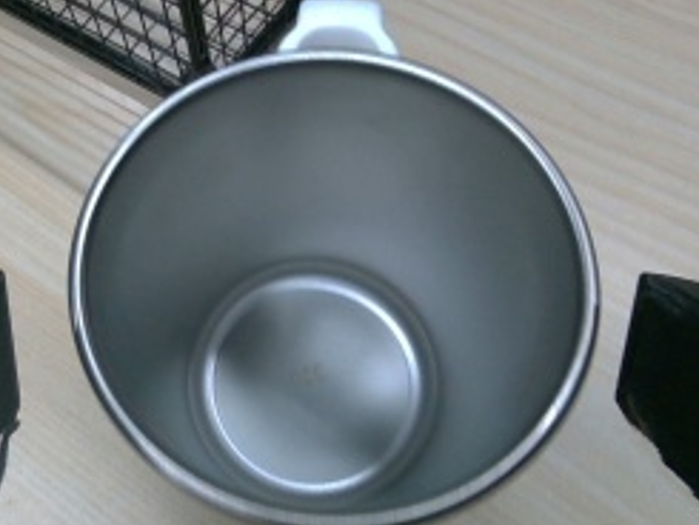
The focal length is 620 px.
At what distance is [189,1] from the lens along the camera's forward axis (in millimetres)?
179

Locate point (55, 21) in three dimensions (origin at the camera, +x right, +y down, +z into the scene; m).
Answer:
(-0.123, -0.101, 0.242)

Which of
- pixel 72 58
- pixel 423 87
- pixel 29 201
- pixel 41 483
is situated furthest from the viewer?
pixel 72 58

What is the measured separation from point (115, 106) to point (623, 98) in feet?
0.645

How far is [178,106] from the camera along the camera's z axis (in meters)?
0.101

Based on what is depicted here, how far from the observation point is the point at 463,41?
0.849 feet

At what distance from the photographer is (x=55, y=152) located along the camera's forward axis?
0.223 meters

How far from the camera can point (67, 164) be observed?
8.72 inches

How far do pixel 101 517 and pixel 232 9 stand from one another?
0.652 feet

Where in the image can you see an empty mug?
(326, 281)

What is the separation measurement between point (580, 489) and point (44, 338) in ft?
0.569

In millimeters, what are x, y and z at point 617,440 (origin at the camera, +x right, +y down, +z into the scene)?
(80, 54, 201)

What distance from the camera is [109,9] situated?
9.86 inches

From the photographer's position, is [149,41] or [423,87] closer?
[423,87]

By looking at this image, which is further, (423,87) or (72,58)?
(72,58)

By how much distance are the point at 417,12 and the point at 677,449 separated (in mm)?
220

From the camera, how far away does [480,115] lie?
0.107m

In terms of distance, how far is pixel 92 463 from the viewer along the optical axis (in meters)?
0.183
